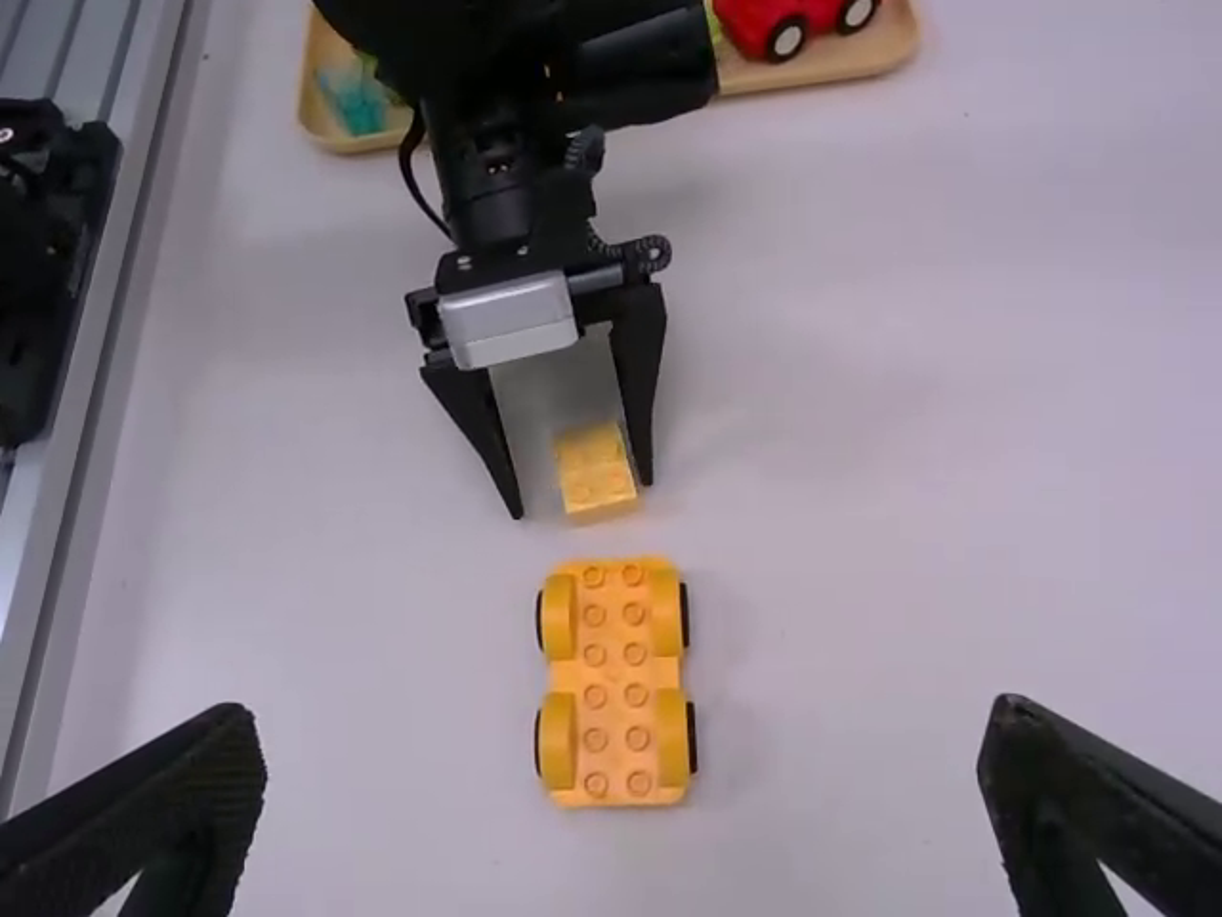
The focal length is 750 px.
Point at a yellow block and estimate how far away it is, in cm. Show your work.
Position in the image: (617, 730)
Opposite edges: (610, 561), (616, 805)
Size in pixels = sqrt((616 - 610)^2 + (805 - 561)^2) = 244 px
Physical size ≈ 9.2 cm
Distance from the camera = focal length * physical size / size in pixels = 750 * 9.2 / 244 = 28.3 cm
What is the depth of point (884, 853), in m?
0.28
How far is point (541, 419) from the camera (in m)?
0.36
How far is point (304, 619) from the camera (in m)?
0.34
